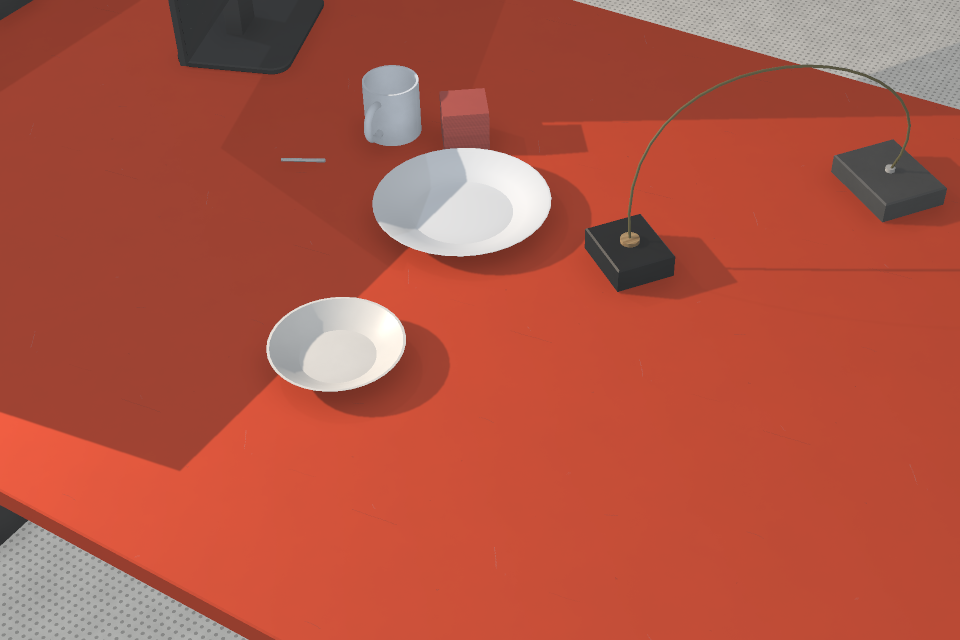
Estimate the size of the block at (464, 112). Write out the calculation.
True span: about 7.6 cm
Opposite edges: (463, 90), (466, 147)
Span in the image = sqrt((466 - 463)^2 + (147 - 90)^2) = 57 px
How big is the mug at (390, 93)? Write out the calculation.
True span: about 11.0 cm
Opposite edges: (389, 65), (393, 145)
Span in the image = sqrt((393 - 389)^2 + (145 - 65)^2) = 80 px
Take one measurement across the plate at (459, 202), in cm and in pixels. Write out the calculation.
True span: about 22.2 cm
Opposite edges: (372, 202), (550, 202)
Span in the image = 550 - 372 = 178 px
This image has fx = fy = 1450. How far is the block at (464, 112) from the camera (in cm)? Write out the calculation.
Depth = focal length * true span / span in the image = 1450 * 7.6 / 57 = 193.3 cm
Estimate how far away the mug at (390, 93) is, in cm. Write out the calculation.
Depth = focal length * true span / span in the image = 1450 * 11.0 / 80 = 199.4 cm
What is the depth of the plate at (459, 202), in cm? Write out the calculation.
Depth = focal length * true span / span in the image = 1450 * 22.2 / 178 = 180.8 cm
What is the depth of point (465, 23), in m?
2.172
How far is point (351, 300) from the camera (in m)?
1.670
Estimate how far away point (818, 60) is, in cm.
379.3
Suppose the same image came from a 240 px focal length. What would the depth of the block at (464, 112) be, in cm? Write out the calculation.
Depth = focal length * true span / span in the image = 240 * 7.6 / 57 = 32.0 cm
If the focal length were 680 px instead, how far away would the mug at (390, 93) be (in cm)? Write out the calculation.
Depth = focal length * true span / span in the image = 680 * 11.0 / 80 = 93.5 cm
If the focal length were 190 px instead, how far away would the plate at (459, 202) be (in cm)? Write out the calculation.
Depth = focal length * true span / span in the image = 190 * 22.2 / 178 = 23.7 cm
